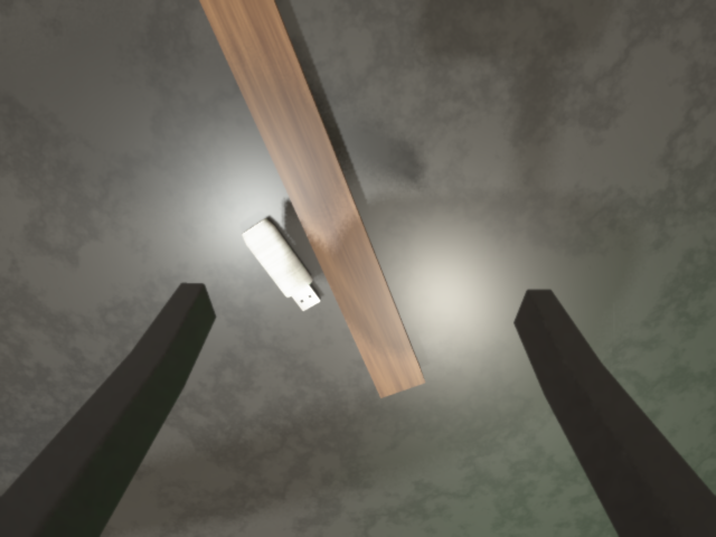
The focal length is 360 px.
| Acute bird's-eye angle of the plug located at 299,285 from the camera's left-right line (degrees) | 58 deg |
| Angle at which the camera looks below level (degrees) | 71 deg |
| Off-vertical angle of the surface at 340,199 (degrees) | 90 deg |
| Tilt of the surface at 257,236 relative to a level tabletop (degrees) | 4 deg |
